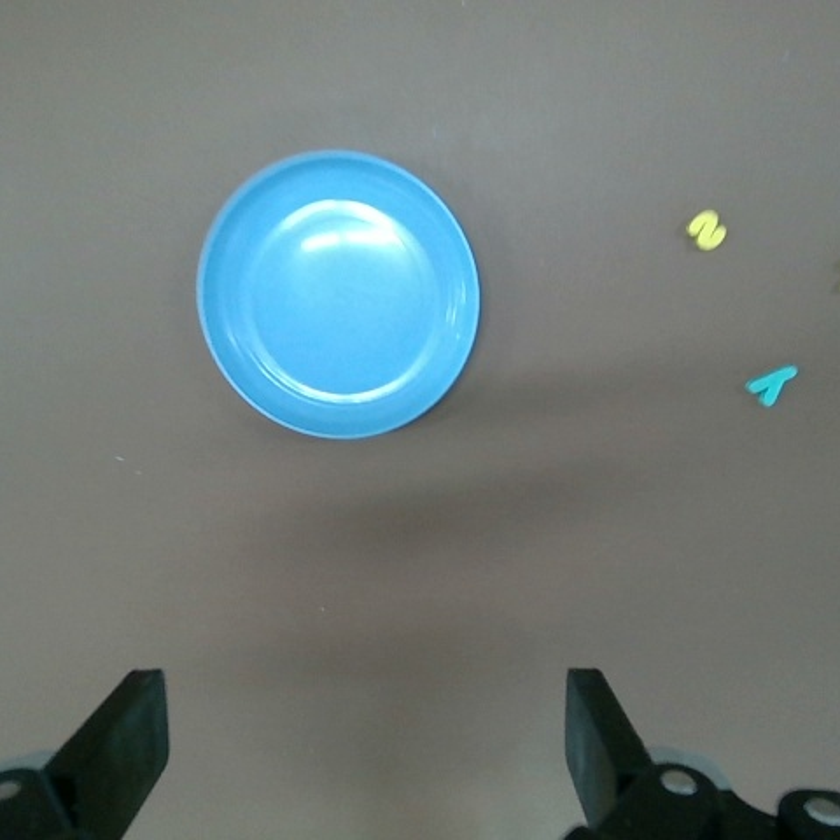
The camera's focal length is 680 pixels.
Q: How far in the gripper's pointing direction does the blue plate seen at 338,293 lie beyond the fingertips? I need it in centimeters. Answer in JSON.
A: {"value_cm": 33.8}
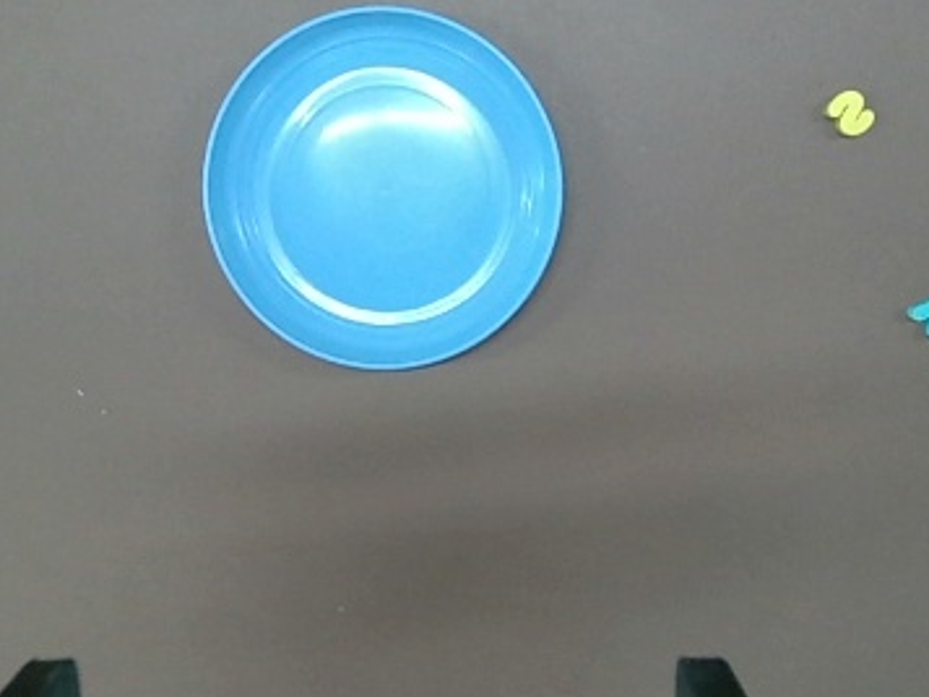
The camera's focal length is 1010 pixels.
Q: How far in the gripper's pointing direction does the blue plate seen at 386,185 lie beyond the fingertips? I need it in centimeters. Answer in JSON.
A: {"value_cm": 41.4}
